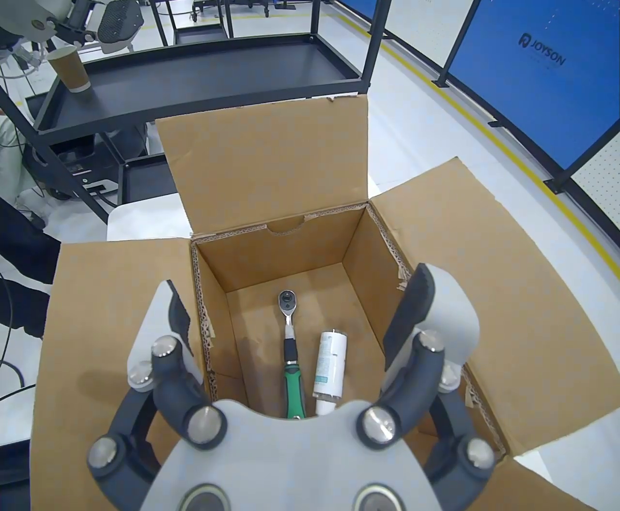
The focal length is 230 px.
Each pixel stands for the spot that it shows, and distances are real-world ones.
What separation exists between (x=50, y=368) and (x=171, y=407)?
182mm

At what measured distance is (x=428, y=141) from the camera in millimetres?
1650

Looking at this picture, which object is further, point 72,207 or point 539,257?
point 72,207

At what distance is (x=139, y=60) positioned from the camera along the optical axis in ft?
1.940

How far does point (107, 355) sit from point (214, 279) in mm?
162

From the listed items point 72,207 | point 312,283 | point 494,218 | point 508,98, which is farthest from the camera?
point 508,98

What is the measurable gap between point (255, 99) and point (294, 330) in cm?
51.5

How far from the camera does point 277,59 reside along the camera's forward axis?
0.619 meters

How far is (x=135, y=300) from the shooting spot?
209 millimetres

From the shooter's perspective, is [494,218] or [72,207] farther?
[72,207]

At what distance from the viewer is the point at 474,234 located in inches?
9.63

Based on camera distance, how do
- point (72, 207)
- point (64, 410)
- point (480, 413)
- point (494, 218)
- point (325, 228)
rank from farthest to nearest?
point (72, 207), point (325, 228), point (494, 218), point (480, 413), point (64, 410)

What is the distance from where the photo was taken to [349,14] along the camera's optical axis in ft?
9.309

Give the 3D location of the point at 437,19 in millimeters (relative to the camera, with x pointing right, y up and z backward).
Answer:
(1226, 2175, -1867)

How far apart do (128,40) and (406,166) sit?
160.2cm

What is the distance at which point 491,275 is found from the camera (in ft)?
0.743

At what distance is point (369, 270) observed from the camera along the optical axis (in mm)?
339

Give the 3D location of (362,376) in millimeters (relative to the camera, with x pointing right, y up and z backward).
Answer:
(87, -175, -341)

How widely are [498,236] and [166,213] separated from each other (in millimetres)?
540

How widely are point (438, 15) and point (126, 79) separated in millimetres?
2746

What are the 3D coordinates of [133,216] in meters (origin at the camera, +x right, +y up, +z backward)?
(-0.337, 0.082, -0.457)

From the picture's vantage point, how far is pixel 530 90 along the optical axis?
1.514m

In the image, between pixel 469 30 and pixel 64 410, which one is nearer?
pixel 64 410
